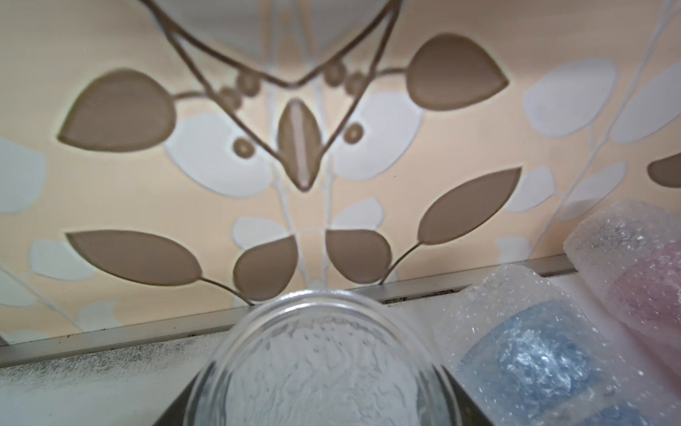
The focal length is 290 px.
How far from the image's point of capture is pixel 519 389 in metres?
0.18

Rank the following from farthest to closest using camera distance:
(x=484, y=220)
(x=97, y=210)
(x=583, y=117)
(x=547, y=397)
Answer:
(x=484, y=220) > (x=583, y=117) > (x=97, y=210) > (x=547, y=397)

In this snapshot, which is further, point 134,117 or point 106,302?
point 106,302

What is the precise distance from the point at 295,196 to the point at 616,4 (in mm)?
265

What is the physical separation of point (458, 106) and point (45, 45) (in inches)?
11.01

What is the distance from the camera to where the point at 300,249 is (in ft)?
0.98

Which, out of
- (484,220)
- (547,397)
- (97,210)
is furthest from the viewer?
(484,220)

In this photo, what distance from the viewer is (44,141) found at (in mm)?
189

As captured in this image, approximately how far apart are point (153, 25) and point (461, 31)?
19.9cm

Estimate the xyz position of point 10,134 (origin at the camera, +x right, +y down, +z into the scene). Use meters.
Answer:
(-0.225, -0.050, 0.182)

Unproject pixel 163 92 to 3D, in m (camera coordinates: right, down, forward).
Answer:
(-0.120, -0.076, 0.188)

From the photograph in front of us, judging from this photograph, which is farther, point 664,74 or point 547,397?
point 664,74

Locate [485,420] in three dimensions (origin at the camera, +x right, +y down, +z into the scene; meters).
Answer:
(0.036, 0.049, 0.075)

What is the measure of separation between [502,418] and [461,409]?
0.16 metres

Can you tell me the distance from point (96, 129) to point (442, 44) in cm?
24.9

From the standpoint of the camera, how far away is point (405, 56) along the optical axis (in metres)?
0.21

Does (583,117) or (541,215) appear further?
(541,215)

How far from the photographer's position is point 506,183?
294mm

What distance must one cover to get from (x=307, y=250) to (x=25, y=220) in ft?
0.78

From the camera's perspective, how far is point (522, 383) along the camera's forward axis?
185 millimetres

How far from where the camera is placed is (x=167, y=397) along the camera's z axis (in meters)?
0.25

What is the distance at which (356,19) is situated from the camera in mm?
188

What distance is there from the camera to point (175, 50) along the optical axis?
17.7cm
